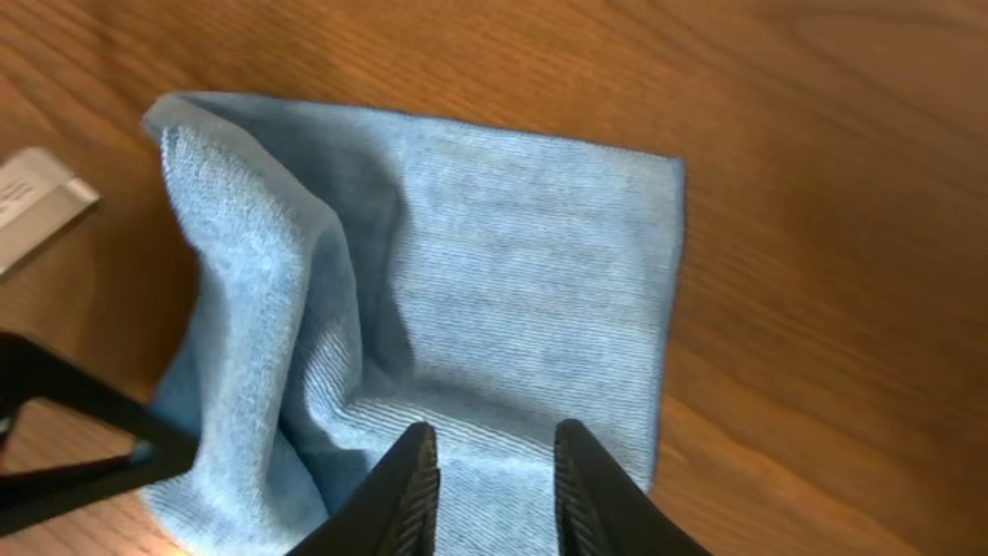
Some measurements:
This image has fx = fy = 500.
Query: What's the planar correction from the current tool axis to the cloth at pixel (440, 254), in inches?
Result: left: 1.0, then down: 1.0
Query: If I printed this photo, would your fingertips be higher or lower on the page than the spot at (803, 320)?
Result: lower
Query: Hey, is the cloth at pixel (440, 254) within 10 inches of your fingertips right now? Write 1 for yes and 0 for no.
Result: 1
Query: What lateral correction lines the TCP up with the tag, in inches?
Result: left: 5.9
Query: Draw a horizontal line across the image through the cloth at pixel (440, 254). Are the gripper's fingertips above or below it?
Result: below
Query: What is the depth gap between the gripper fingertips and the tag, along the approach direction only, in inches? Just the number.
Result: 3.6
